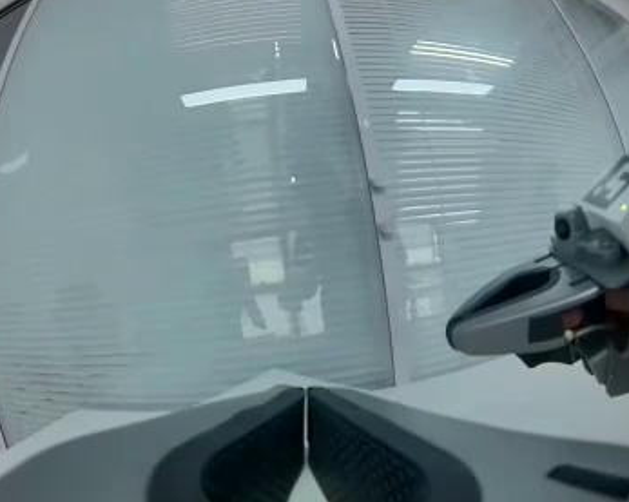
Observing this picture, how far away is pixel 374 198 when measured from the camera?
1.814ft

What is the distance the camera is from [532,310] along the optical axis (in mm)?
133

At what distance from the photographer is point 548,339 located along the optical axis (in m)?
0.13

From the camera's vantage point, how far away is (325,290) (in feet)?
1.76

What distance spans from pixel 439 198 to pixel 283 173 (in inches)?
13.38

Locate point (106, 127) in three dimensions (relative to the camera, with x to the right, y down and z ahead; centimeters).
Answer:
(-48.5, -29.5, 51.1)

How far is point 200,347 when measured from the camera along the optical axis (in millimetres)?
508

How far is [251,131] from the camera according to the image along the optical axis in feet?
1.78

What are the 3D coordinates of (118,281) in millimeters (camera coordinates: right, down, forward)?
(-414, 64, 498)

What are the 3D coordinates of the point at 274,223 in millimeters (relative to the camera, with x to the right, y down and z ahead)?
(-79, -54, 536)

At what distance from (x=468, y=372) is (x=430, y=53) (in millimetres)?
774

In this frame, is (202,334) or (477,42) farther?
(477,42)

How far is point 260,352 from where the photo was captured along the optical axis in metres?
0.52

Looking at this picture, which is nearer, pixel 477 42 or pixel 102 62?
pixel 102 62

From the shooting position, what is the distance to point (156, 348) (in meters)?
0.50

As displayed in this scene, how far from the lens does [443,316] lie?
0.55m

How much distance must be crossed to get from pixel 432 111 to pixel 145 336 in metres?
0.81

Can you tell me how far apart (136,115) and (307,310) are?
23.04 inches

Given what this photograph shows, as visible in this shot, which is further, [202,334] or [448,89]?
[448,89]

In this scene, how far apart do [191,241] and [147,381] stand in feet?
1.05

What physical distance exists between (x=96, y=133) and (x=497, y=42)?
1.13 m
